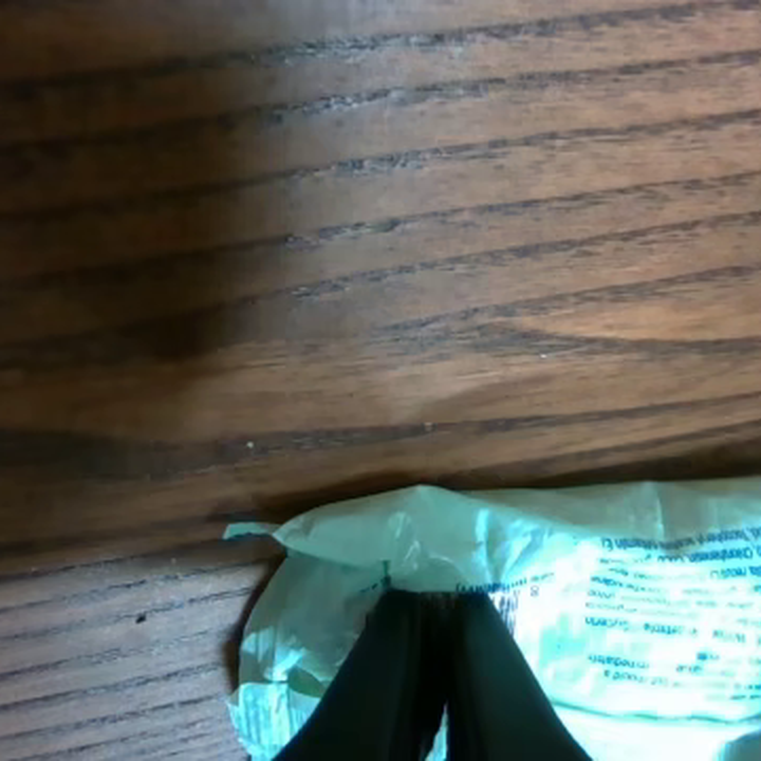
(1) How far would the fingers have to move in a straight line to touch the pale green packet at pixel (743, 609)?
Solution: The distance separating the pale green packet at pixel (743, 609) from the fingertips is 50 mm.
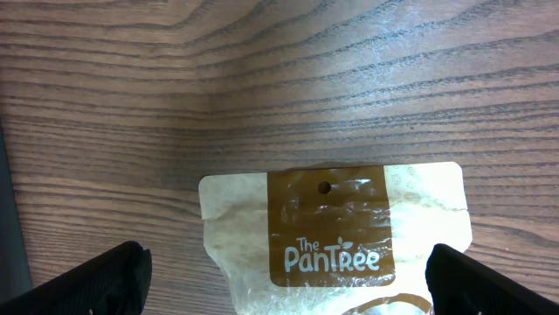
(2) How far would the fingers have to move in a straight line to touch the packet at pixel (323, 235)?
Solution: The distance separating the packet at pixel (323, 235) from the fingertips is 71 mm.
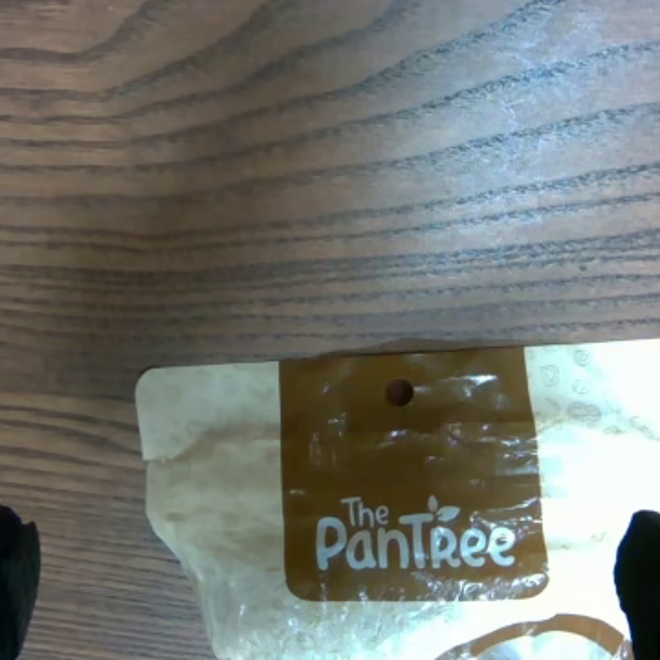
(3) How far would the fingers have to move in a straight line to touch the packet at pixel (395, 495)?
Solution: The distance separating the packet at pixel (395, 495) from the fingertips is 71 mm.
